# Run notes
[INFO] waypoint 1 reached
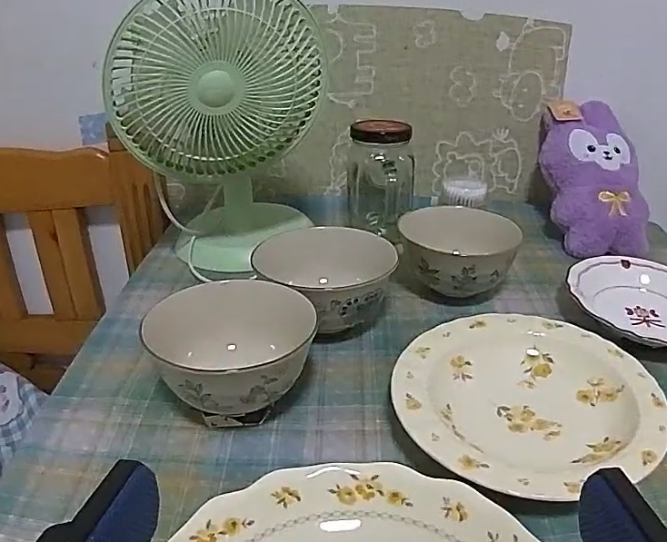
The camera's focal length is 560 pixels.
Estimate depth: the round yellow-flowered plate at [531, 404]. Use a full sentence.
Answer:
By my estimate, the round yellow-flowered plate at [531, 404] is 40.1 centimetres from the camera.
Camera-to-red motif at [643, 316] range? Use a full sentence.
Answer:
The z-distance from the camera to the red motif at [643, 316] is 51.1 centimetres.
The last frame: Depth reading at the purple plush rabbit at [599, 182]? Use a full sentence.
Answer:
The purple plush rabbit at [599, 182] has a depth from the camera of 63.4 centimetres.
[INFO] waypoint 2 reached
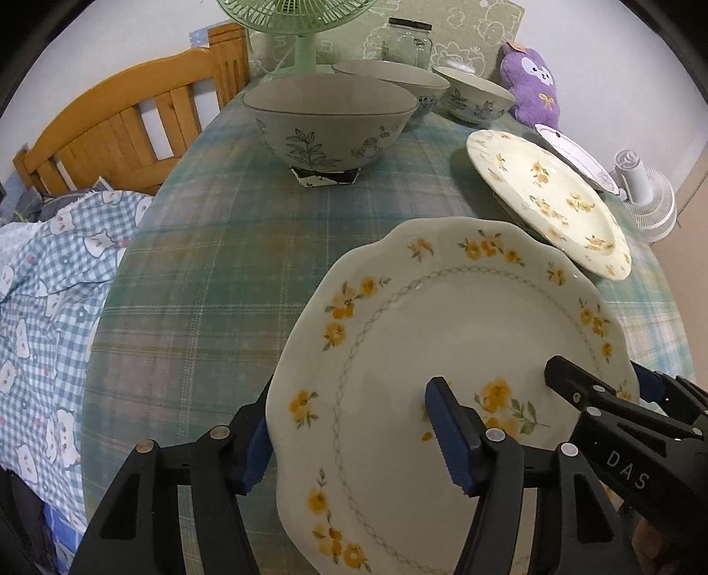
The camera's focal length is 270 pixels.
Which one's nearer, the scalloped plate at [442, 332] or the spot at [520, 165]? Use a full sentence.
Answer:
Of the scalloped plate at [442, 332] and the spot at [520, 165], nearest the camera position is the scalloped plate at [442, 332].
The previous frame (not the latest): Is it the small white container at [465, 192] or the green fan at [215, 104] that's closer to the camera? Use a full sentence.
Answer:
Between the small white container at [465, 192] and the green fan at [215, 104], the one more in the foreground is the green fan.
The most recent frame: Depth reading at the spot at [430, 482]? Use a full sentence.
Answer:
From where the picture was taken, the spot at [430, 482] is about 10.3 centimetres away.
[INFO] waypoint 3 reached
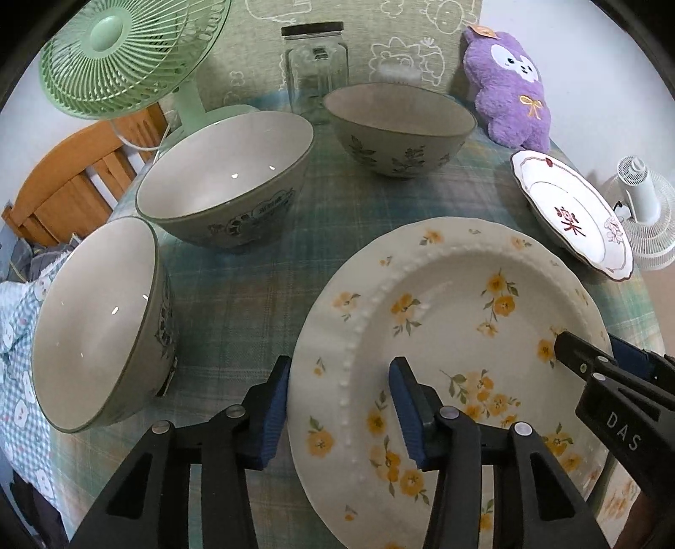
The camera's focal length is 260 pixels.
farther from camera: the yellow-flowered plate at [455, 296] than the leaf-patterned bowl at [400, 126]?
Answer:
No.
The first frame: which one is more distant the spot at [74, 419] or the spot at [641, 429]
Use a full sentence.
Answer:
Of the spot at [74, 419] and the spot at [641, 429], the more distant from the viewpoint is the spot at [74, 419].
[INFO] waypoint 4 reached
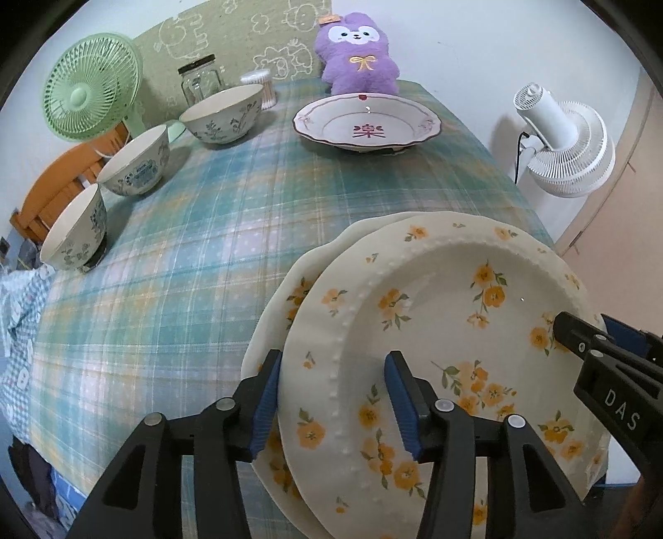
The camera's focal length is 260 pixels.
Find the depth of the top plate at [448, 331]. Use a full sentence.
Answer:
The estimated depth of the top plate at [448, 331] from the camera is 13.5 centimetres.
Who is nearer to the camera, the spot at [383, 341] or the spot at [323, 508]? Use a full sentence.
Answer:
Between the spot at [323, 508] and the spot at [383, 341], the nearer to the camera turns out to be the spot at [323, 508].
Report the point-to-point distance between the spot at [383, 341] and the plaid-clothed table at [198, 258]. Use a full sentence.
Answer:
Taking depth into account, the spot at [383, 341] and the plaid-clothed table at [198, 258] are 17.4 centimetres apart.
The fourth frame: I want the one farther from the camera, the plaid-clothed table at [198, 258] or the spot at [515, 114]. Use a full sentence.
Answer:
As for the plaid-clothed table at [198, 258] and the spot at [515, 114], the farther away is the spot at [515, 114].
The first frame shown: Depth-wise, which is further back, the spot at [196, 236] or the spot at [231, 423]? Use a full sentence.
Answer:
Comparing the spot at [231, 423] and the spot at [196, 236], the more distant object is the spot at [196, 236].
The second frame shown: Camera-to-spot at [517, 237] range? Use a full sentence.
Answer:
From where the picture was taken, the spot at [517, 237] is about 14.2 centimetres away.
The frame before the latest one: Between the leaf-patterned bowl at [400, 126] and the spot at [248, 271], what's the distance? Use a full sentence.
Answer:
The distance separating the leaf-patterned bowl at [400, 126] and the spot at [248, 271] is roughly 19.5 centimetres.
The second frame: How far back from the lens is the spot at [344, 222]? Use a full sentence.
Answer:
The spot at [344, 222] sits 18.1 centimetres from the camera.
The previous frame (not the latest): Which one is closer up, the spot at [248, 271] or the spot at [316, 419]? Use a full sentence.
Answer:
Between the spot at [316, 419] and the spot at [248, 271], the nearer to the camera turns out to be the spot at [316, 419].
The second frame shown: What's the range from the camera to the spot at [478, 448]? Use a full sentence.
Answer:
The spot at [478, 448] has a depth from the camera of 6.9 centimetres.
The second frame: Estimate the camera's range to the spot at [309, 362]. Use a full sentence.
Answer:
The camera is separated from the spot at [309, 362] by 10.3 centimetres.
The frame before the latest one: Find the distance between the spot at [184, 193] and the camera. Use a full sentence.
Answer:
The spot at [184, 193] lies at roughly 16.0 centimetres from the camera.
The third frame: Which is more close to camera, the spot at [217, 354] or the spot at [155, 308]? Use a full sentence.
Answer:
Between the spot at [155, 308] and the spot at [217, 354], the nearer to the camera turns out to be the spot at [155, 308].
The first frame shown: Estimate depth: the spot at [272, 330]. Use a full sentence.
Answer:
The distance between the lens and the spot at [272, 330] is 42.8 centimetres.
